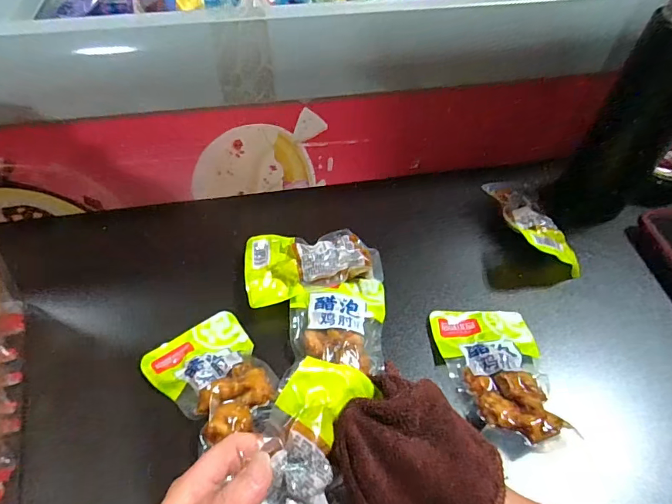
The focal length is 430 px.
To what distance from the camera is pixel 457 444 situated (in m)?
0.244

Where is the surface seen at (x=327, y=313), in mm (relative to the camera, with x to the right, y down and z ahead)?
(-7, 50, 349)

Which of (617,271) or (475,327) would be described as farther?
(617,271)

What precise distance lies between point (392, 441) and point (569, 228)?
0.342 meters

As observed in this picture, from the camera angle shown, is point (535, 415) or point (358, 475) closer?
point (358, 475)

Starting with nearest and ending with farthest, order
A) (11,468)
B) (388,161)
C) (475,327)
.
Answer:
(11,468), (475,327), (388,161)

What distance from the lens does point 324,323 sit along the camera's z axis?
1.126 ft

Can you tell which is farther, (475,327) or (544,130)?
(544,130)

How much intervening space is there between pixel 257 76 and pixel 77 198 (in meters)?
0.228

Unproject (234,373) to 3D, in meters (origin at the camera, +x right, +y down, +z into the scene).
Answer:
(-0.075, 0.089, 0.307)

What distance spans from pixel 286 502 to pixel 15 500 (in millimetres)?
192

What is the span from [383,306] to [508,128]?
24.7cm

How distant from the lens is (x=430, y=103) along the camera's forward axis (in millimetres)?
456

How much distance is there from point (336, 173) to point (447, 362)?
0.778 feet

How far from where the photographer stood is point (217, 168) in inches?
17.11

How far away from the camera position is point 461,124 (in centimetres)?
47.6

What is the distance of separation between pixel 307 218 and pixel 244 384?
410 mm

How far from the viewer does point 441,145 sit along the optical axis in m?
0.490

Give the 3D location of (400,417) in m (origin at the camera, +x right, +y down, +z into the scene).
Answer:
(0.036, 0.092, 0.239)

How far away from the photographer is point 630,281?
0.425 m

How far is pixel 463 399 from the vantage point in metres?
0.324

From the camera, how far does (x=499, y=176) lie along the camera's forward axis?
496 mm

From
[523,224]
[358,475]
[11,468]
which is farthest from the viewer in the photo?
[523,224]
